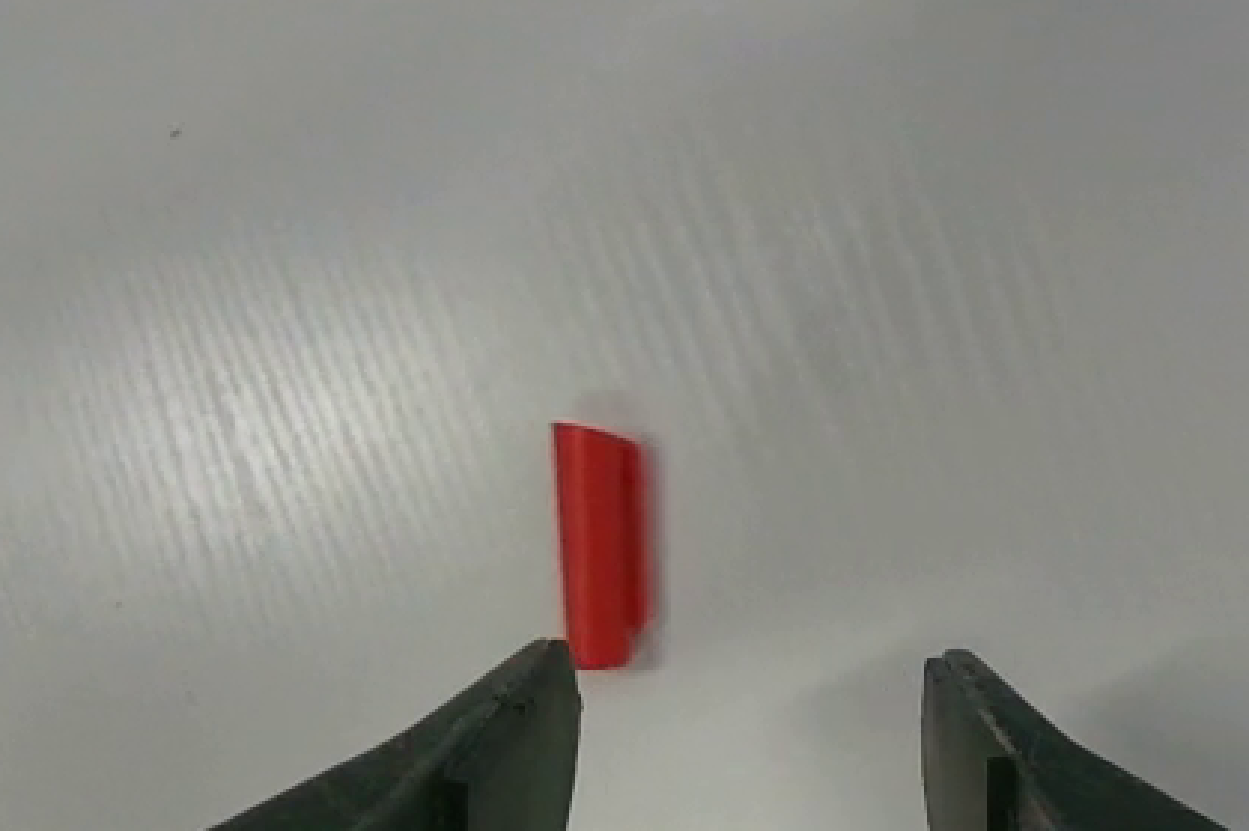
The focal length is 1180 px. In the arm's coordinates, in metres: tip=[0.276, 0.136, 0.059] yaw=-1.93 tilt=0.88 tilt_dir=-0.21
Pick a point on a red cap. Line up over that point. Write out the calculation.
Red cap: pixel (600, 546)
Where the gripper would land: (829, 627)
Error right in the picture ≈ -0.037 m
Error up in the picture ≈ 0.014 m
Picture right, in the arm's axes = (cos(yaw), sin(yaw)) = (cos(-1.93), sin(-1.93)) = (-0.352, -0.936)
Picture up, in the arm's axes = (-sin(yaw), cos(yaw)) = (0.936, -0.352)
Move = error right · picture right + error up · picture up = -0.037 · (-0.352, -0.936) + 0.014 · (0.936, -0.352) = (0.026, 0.030) m
New position = tip + move = (0.276, 0.136) + (0.026, 0.030) = (0.302, 0.166) m
Length of the move = √(0.026² + 0.030²) = 0.040 m
Lined up before the move (within 0.02 m)? 0.040 ≥ 0.02, so no
